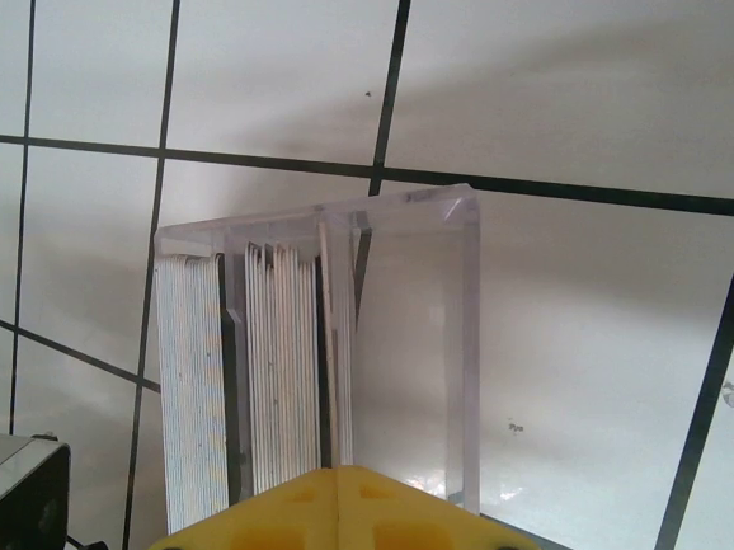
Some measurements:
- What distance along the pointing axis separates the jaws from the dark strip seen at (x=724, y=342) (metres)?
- About 0.037m.
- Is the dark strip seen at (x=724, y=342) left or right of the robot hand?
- Right.
